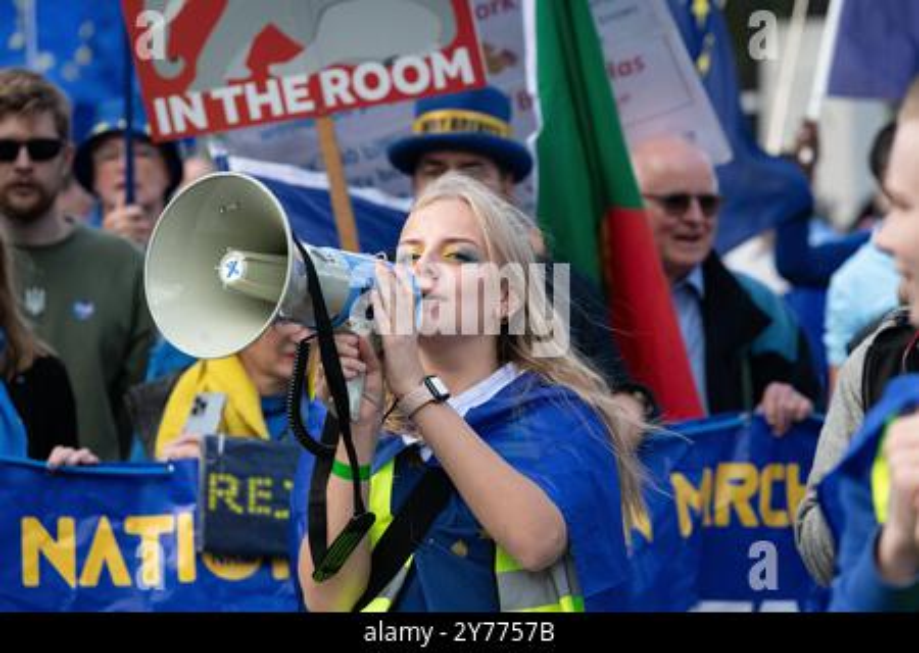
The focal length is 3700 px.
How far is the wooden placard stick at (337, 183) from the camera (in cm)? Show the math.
Opposite edges: (321, 116), (351, 250)
Real size ≈ 36.0 cm
Size in the image = √((351 - 321)² + (250 - 116)²) = 137 px
Depth = focal length × real size / size in the image = 3700 × 36.0 / 137 = 972.3 cm
